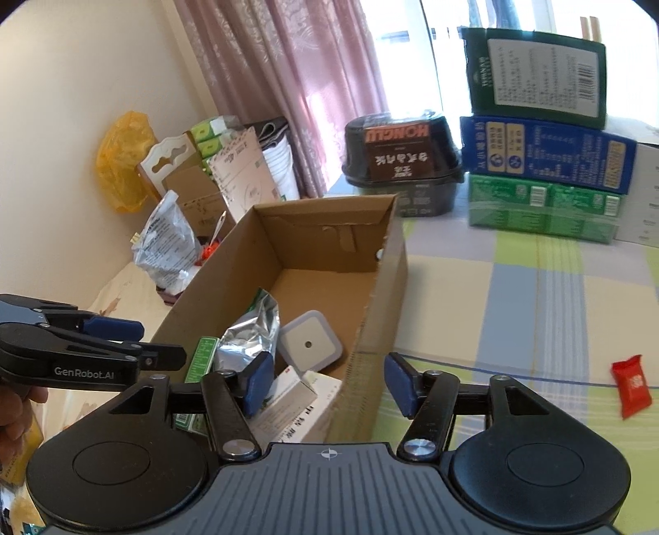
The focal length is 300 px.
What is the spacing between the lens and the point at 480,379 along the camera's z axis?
29.1 cm

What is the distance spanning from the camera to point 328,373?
34.5 centimetres

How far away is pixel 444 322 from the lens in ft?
1.169

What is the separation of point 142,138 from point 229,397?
1500mm

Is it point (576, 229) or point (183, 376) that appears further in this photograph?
point (576, 229)

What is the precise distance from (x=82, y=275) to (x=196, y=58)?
4.516ft

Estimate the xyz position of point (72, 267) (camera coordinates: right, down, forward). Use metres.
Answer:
(-1.232, -0.082, 1.105)

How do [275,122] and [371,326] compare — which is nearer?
[371,326]

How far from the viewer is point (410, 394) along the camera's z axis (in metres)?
0.094

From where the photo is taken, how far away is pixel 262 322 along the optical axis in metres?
0.332

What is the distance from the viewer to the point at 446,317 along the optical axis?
1.179 ft

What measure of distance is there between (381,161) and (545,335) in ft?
1.108

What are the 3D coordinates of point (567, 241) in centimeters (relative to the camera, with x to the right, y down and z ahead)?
(37.6, -6.8, 37.6)

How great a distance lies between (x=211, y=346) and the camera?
327mm

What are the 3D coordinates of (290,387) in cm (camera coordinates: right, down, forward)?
(-3.5, 9.4, 26.9)

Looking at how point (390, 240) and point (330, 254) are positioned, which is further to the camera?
point (330, 254)

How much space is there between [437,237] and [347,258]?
0.152m

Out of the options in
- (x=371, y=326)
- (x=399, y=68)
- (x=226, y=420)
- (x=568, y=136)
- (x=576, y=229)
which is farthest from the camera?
(x=399, y=68)

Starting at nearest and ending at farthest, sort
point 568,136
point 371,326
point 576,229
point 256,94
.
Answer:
point 371,326
point 568,136
point 576,229
point 256,94

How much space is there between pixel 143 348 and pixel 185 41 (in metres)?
2.033

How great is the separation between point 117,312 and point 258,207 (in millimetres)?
1064

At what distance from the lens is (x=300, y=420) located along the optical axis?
262 mm

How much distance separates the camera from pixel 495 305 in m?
0.348
